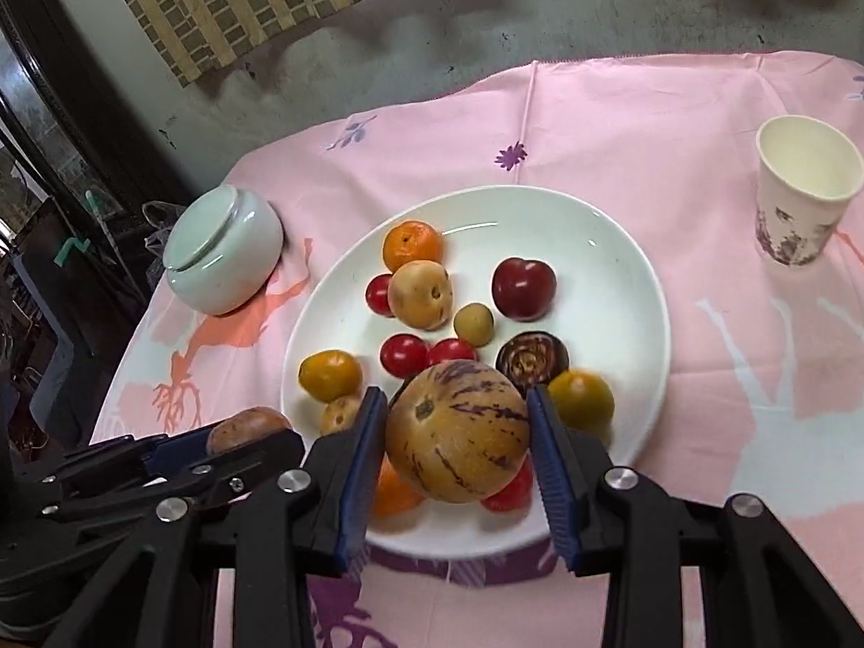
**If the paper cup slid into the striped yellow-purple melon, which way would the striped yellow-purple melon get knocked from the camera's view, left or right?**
left

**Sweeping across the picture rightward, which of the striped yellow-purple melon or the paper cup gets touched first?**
the striped yellow-purple melon

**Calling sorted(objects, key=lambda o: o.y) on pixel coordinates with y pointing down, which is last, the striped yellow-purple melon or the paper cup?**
the striped yellow-purple melon

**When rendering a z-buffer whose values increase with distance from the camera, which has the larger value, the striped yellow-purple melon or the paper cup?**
the paper cup

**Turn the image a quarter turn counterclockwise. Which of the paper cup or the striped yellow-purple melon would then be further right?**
the striped yellow-purple melon

